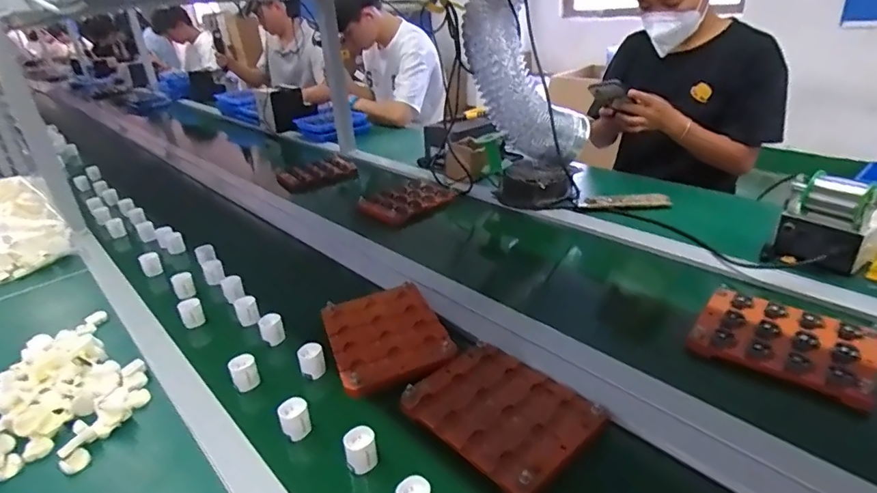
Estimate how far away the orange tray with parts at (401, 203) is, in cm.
117.1
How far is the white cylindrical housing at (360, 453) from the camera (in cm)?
52.9
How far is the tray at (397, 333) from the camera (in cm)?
71.2
